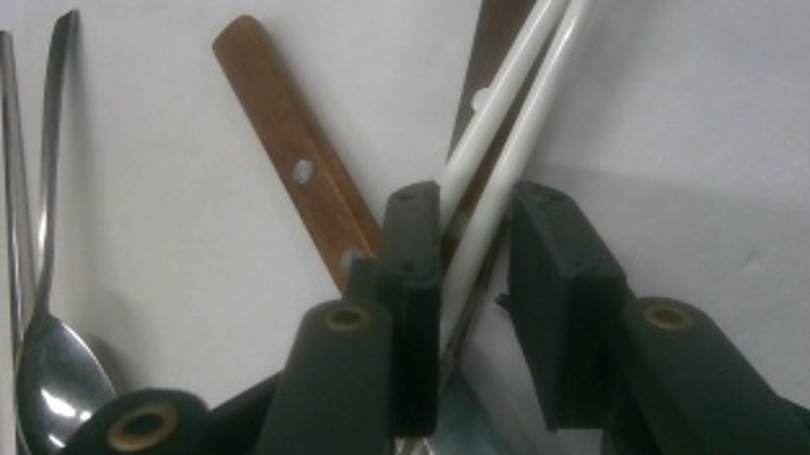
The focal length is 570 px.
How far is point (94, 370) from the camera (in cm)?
14.7
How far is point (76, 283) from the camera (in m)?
0.175
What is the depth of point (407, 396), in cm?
6.9
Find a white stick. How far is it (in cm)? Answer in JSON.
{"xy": [472, 249], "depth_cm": 9.2}
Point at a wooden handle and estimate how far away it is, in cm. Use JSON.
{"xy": [317, 179], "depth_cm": 13.2}
